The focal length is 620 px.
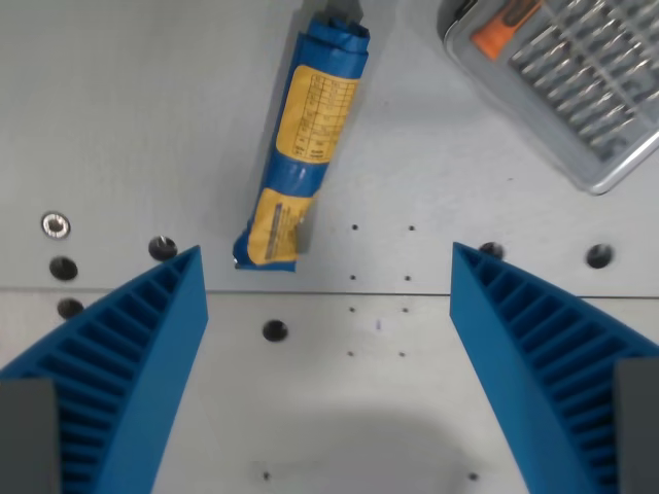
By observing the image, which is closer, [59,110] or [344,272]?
[59,110]

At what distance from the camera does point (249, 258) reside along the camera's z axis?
372mm

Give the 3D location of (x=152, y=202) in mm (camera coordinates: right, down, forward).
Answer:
(-111, -32, 386)

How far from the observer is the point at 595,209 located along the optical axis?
0.394 meters

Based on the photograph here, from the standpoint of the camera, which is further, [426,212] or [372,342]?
[372,342]

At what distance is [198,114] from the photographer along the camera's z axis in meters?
0.362

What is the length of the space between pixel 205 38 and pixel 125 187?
10.4 cm

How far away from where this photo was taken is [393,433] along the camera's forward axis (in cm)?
47.4

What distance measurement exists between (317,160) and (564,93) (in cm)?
14.2

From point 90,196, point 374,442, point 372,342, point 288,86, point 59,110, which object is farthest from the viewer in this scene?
point 374,442

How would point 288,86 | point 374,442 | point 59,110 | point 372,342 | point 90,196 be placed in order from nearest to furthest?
point 288,86 → point 59,110 → point 90,196 → point 372,342 → point 374,442

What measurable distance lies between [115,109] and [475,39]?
20.5 cm

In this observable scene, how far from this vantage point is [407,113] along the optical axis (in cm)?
36.4

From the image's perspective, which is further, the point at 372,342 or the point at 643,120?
the point at 372,342

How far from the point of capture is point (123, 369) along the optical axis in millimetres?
112

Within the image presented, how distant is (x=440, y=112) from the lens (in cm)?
36.4

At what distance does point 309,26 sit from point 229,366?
24.1 cm

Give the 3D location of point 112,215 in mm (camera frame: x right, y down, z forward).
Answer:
(-137, -24, 390)

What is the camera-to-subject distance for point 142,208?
0.388 meters

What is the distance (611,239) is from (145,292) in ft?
1.149

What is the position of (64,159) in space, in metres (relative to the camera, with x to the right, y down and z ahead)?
(-0.159, -0.056, 0.373)

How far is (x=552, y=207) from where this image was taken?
15.48 inches

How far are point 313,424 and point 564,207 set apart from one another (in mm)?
237
